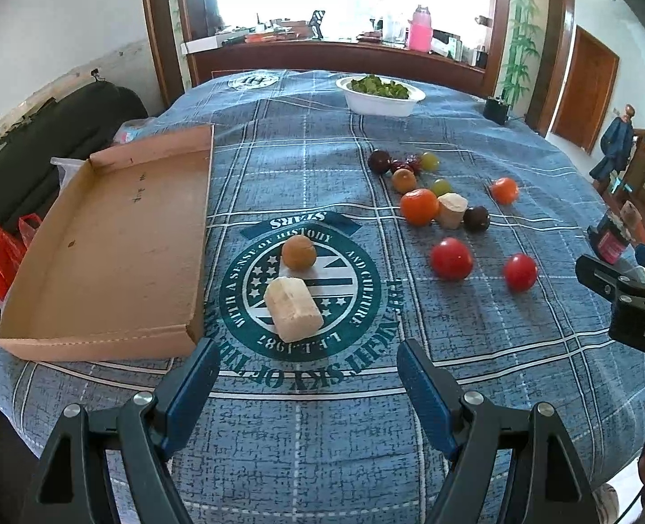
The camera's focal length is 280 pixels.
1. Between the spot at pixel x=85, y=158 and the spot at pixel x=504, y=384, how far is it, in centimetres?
About 133.5 centimetres.
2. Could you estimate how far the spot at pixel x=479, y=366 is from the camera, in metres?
About 0.158 metres.
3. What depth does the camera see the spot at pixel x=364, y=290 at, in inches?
About 7.9 inches.
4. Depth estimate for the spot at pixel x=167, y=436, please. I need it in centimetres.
About 5.6 centimetres.
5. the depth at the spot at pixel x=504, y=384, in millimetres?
About 146 millimetres.
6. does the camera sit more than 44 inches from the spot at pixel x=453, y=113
No.
